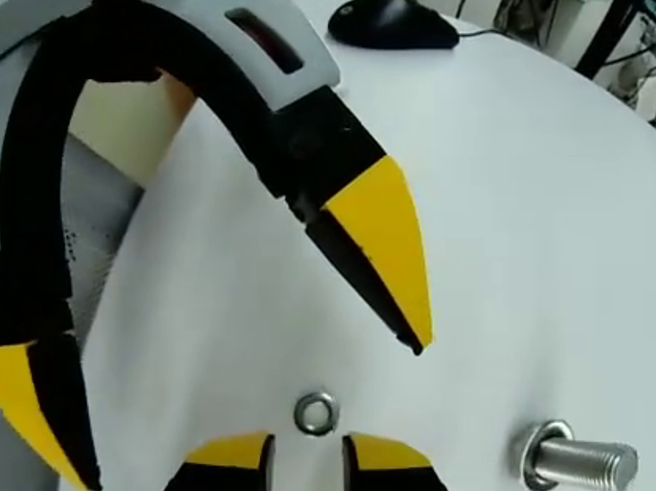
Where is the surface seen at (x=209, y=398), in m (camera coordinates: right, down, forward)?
(-0.051, 0.065, 0.128)

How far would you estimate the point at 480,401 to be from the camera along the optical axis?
0.133m

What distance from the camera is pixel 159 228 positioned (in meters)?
0.160

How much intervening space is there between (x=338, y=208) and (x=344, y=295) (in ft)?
0.276

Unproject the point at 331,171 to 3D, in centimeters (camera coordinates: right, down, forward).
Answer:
(0.1, -1.6, 7.2)

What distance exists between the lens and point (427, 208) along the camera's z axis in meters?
0.173

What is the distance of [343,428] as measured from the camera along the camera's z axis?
0.414ft

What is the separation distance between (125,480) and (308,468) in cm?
8.8

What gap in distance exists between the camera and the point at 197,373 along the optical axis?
5.20 inches

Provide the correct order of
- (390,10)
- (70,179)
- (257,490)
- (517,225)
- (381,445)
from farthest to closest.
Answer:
1. (390,10)
2. (517,225)
3. (70,179)
4. (381,445)
5. (257,490)

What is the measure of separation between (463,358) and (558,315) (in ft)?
0.224

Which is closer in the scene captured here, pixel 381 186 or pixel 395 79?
pixel 381 186

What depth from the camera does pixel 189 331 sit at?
14.0 centimetres

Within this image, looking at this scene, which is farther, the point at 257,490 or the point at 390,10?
the point at 390,10

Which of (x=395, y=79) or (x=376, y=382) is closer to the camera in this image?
(x=376, y=382)

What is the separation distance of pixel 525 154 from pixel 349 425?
20.2 centimetres

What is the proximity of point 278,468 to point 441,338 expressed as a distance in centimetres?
9.3

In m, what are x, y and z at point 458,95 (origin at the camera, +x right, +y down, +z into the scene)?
(0.096, -0.111, 0.216)

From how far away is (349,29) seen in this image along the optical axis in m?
0.221

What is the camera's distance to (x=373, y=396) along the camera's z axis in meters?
0.132

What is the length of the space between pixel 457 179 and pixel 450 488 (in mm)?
161

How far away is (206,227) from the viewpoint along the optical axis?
0.162m

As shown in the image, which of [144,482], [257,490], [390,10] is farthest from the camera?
[390,10]
